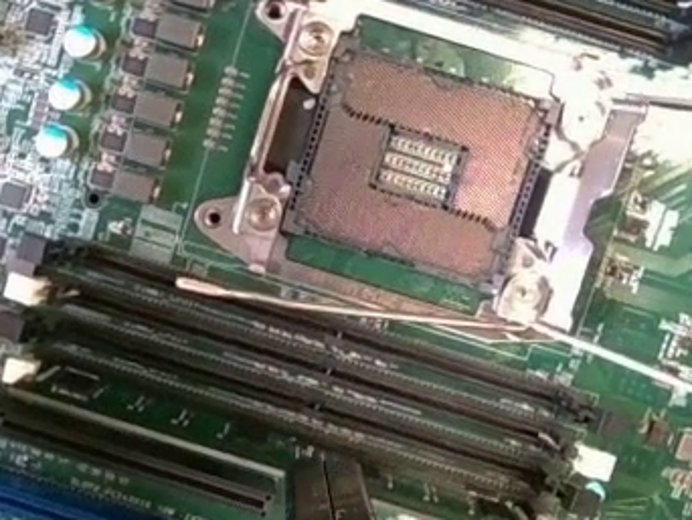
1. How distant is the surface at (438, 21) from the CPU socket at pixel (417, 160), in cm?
~3.6 centimeters
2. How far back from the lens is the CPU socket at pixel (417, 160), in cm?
It's about 21.0 centimeters away.
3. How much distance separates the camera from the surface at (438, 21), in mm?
208 millimeters, roughly.
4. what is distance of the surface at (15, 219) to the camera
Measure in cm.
It's roughly 20.7 centimeters from the lens.
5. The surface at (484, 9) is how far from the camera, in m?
It's about 0.208 meters away.
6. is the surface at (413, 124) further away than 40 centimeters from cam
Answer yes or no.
no
